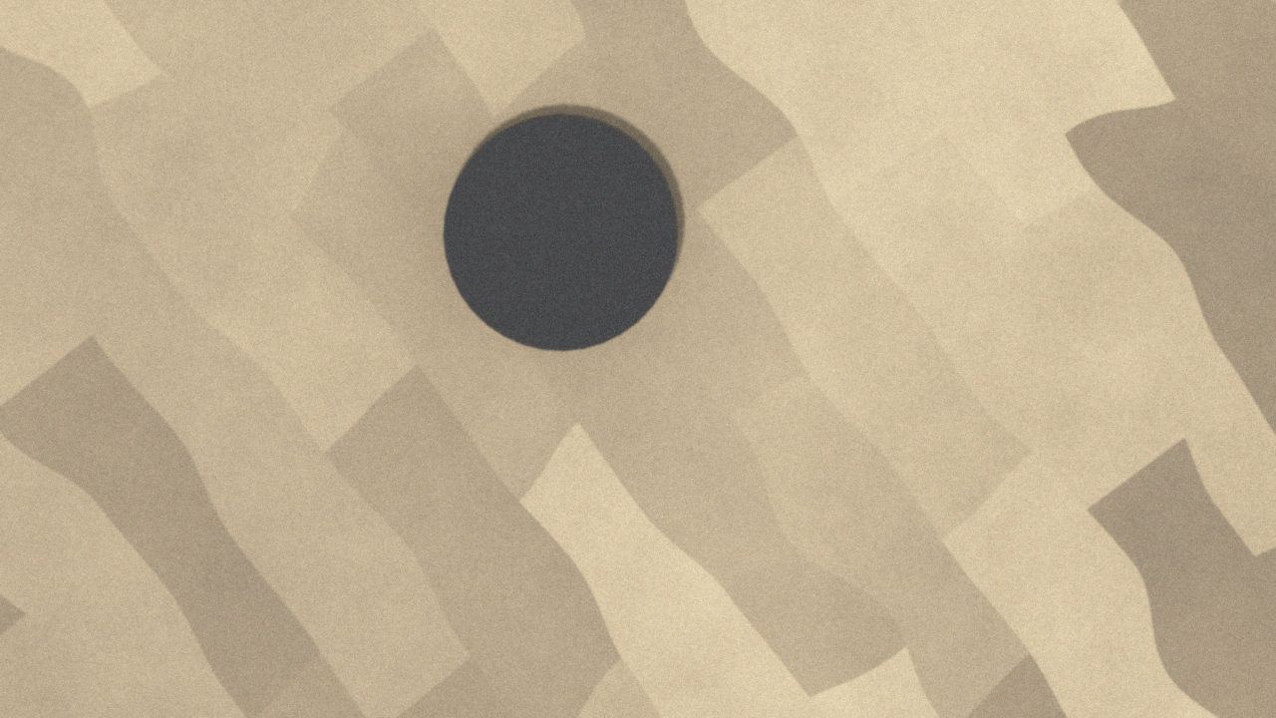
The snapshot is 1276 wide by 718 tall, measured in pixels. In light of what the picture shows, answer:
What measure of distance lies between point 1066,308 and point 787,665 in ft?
0.251

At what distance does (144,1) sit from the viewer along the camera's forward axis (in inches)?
36.10

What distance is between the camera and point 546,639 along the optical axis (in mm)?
924

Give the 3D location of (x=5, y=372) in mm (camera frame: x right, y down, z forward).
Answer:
(-107, 2, 921)

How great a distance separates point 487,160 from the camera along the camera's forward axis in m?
0.901

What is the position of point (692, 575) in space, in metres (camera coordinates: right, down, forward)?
(0.009, 0.037, 0.924)

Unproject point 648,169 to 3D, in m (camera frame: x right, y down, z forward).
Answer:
(0.002, -0.031, 0.901)

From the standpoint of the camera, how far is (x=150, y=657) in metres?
0.925

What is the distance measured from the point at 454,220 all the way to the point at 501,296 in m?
0.015

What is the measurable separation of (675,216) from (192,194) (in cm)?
8.3

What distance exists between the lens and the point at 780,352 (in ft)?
3.021

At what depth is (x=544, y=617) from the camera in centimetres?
92.4

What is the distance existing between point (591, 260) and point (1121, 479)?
0.099 m

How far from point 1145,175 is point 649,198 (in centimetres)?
8.5

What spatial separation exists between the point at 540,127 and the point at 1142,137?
0.336 ft

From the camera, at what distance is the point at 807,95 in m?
0.918

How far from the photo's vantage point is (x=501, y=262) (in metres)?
0.902

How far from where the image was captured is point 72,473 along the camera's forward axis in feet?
3.027
